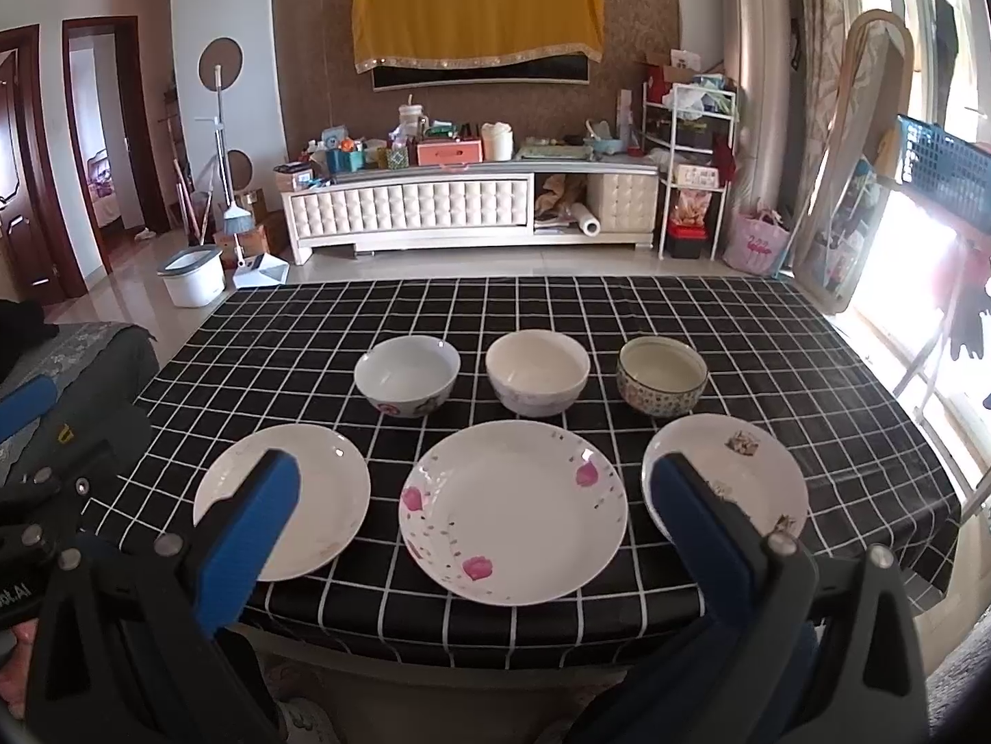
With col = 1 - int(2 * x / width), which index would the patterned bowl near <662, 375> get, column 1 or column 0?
Column 0.

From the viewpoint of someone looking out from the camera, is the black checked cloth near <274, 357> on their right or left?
Left.

